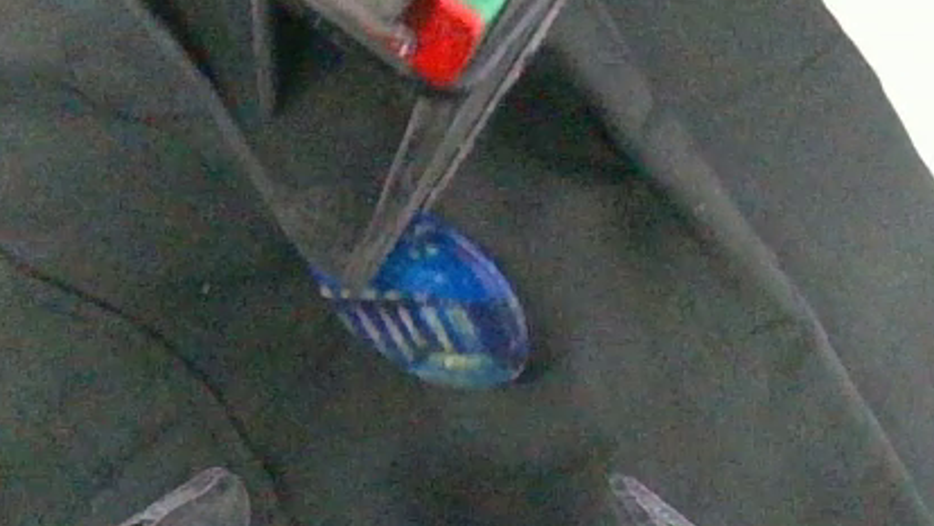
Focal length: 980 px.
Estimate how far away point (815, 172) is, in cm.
22.0
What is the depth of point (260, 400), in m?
0.200
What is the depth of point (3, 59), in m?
0.204
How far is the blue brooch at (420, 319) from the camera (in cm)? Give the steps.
Physical size ≈ 2.7 cm
Opposite edges: (386, 358), (481, 252)
Apparent size = √((481 − 386)² + (358 − 252)²) = 142 px
Depth = focal length × physical size / apparent size = 980 × 2.7 / 142 = 18.6 cm
